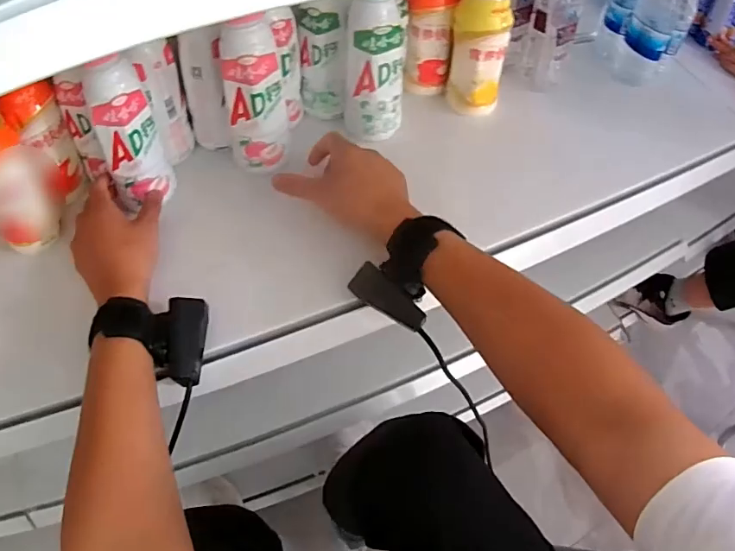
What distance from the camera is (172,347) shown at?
400 mm

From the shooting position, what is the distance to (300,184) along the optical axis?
0.491 meters

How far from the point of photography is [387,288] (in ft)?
1.475

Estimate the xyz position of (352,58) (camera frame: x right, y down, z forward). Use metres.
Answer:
(-0.013, -0.218, 0.506)

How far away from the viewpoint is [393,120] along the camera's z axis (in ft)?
1.869

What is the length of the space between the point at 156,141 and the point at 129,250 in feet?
0.366

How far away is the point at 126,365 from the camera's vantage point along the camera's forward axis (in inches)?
13.80

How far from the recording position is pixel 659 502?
227 mm

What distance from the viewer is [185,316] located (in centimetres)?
40.9

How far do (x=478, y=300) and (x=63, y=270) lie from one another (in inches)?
15.66

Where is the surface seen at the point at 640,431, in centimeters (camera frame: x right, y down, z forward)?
(16.0, 9.2, 27.2)

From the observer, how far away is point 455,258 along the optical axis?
402 millimetres

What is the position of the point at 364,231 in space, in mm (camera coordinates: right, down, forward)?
(-3, -38, 454)

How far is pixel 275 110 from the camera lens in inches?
19.41
